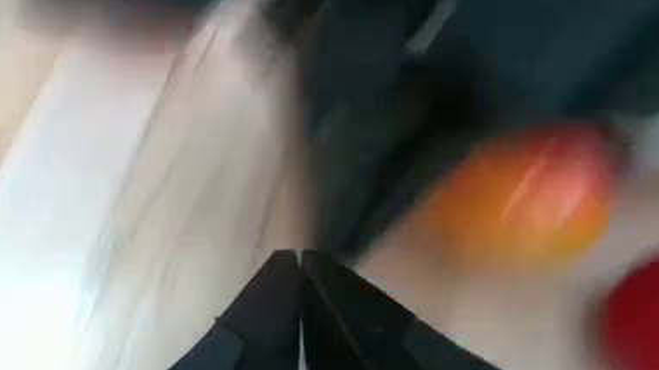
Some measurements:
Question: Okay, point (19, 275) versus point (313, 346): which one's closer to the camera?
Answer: Point (313, 346), by the look of it.

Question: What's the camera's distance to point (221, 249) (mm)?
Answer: Somewhere near 203 millimeters.

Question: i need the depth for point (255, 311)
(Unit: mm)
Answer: I'd estimate 77 millimeters.

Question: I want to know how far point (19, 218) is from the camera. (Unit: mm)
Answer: Around 187 millimeters.

